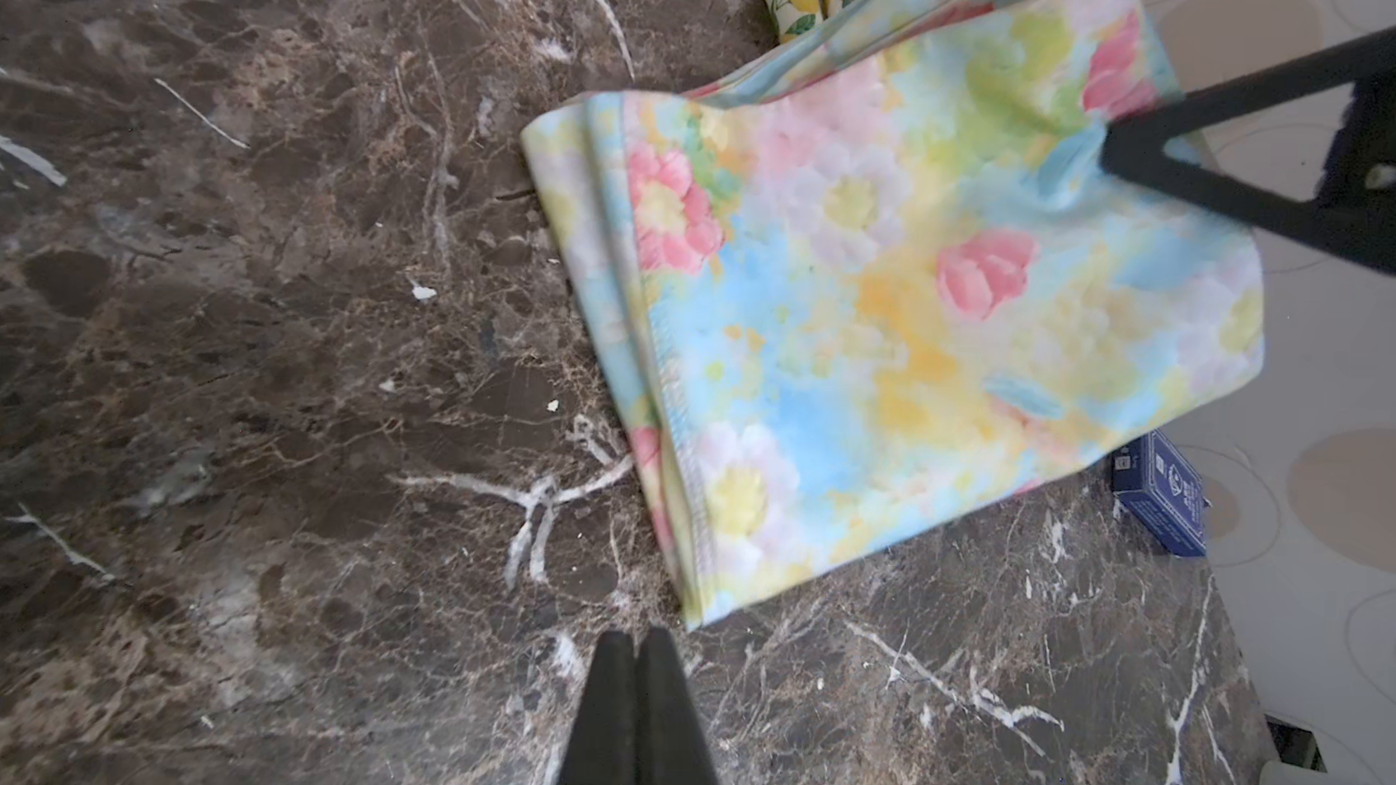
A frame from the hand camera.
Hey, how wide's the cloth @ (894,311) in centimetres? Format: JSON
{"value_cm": 19.7}
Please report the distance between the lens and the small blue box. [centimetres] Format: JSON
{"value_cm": 38.0}
